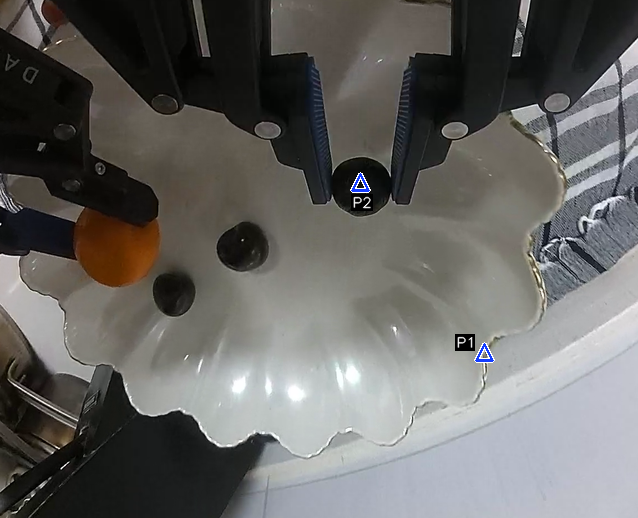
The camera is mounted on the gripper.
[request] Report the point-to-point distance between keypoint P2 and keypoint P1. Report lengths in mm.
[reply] 114 mm
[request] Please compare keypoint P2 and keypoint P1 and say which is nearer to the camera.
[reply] keypoint P2
